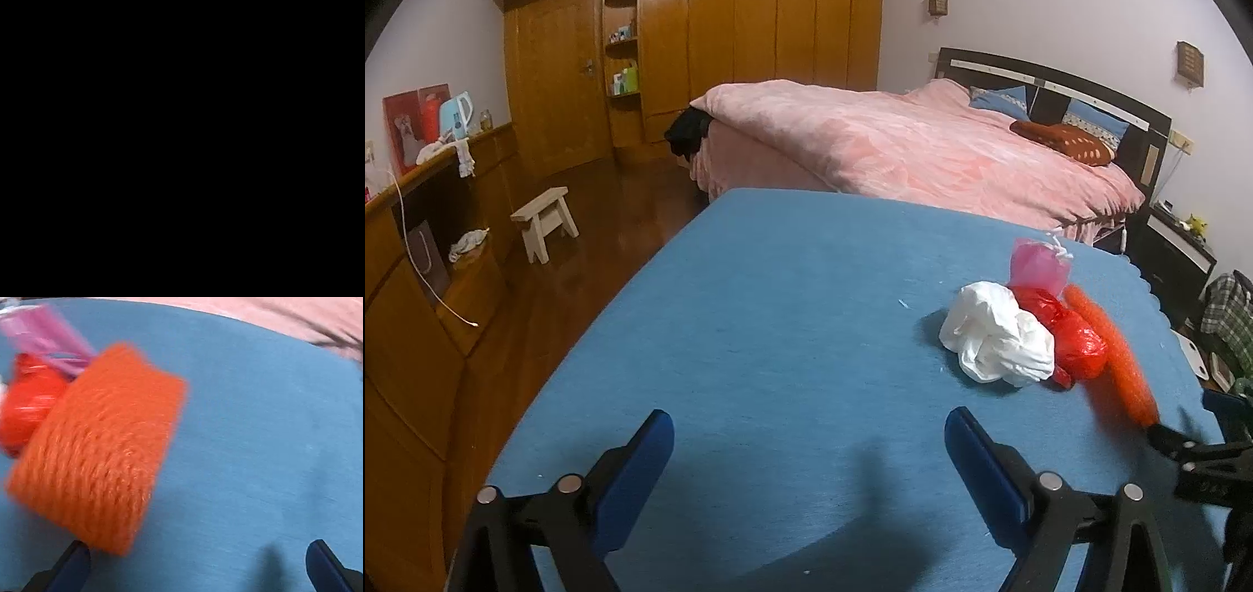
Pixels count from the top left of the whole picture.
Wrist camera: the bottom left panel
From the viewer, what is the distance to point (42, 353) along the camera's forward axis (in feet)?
0.504

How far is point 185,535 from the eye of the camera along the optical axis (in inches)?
4.98

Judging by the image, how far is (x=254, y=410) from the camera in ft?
0.639

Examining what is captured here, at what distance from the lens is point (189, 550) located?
0.399 feet

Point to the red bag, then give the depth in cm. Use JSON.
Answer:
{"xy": [30, 402], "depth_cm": 12.9}

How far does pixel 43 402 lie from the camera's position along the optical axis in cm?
13.0

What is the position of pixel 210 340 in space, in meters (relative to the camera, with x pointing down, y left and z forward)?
(-0.108, -0.028, 0.263)

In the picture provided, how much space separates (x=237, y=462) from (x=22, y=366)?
0.155m

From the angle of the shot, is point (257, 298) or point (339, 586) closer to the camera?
point (339, 586)

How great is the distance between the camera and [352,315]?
60.4 cm

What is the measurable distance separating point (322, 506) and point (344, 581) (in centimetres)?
8.2

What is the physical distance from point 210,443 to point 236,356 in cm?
12.1

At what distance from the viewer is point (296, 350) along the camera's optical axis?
0.282 metres

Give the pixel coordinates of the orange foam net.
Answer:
[100,450]

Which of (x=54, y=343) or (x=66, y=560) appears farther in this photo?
(x=54, y=343)

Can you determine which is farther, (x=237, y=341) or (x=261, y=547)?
(x=237, y=341)

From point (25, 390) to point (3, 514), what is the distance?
0.069 meters

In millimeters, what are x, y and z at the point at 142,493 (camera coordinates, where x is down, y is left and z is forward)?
(20, 16, 109)

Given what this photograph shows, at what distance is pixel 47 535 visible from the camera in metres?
0.117
